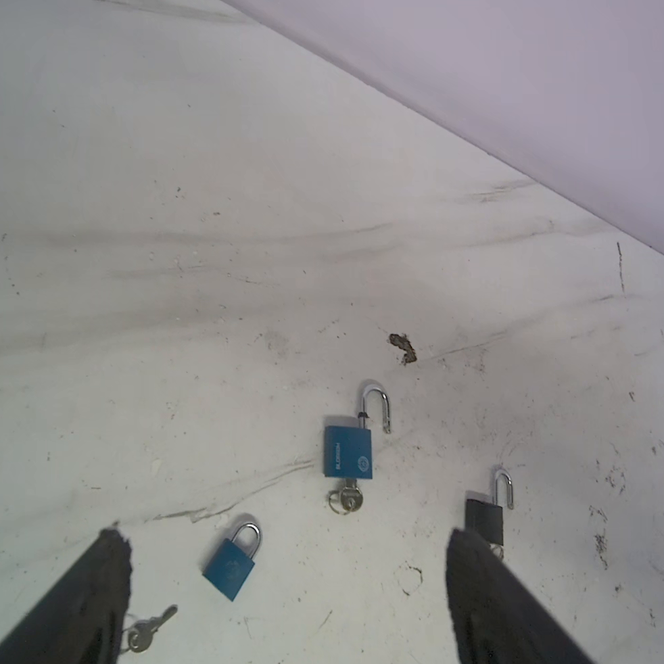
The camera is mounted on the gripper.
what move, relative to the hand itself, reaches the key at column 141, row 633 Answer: 0.088 m left, 0.197 m down and 0.097 m forward
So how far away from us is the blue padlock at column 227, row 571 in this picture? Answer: About 0.287 m
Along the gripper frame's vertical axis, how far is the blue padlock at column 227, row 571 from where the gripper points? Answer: 0.184 m down
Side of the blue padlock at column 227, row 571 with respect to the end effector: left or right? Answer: Left
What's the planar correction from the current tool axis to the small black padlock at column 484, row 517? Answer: 0.158 m right and 0.229 m down
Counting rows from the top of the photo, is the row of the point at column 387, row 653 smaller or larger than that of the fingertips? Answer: Larger
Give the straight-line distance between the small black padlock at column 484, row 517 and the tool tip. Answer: About 0.340 m
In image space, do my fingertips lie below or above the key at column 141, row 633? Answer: Above
